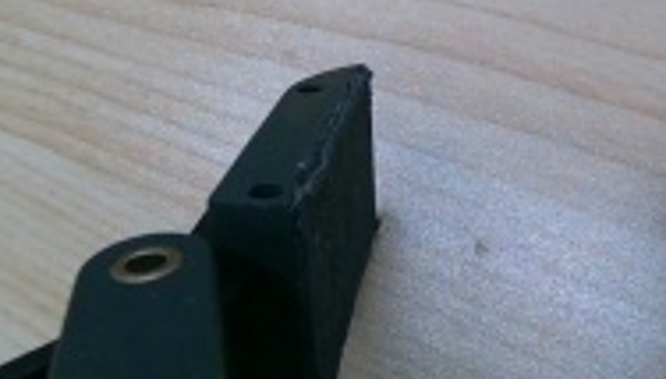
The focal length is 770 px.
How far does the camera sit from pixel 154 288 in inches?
2.75

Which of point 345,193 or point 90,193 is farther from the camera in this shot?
point 90,193

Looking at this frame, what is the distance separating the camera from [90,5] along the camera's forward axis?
0.140 meters

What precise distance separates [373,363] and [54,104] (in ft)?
0.219

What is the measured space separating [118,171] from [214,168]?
0.014 meters

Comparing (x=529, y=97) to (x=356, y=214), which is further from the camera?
(x=529, y=97)

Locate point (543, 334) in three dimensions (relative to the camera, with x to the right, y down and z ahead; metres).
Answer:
(0.028, 0.019, 0.099)

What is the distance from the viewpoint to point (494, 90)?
0.390 feet

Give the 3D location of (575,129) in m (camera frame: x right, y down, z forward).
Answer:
(0.037, -0.009, 0.113)

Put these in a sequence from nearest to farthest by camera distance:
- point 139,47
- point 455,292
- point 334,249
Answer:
point 334,249
point 455,292
point 139,47

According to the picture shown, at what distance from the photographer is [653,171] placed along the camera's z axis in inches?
4.24

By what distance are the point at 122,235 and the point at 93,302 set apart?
0.162 feet

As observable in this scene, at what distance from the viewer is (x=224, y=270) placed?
0.245 ft

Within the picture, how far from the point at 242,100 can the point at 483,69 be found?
3.8cm

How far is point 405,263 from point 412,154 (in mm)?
18

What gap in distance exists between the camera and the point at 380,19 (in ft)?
0.424

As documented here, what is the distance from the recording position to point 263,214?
2.80 inches

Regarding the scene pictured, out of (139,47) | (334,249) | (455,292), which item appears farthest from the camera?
(139,47)

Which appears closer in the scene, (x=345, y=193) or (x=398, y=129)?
(x=345, y=193)

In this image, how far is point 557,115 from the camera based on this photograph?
115 millimetres

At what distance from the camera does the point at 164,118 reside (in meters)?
0.126

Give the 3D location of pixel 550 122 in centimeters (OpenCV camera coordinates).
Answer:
(3.3, -1.0, 11.4)
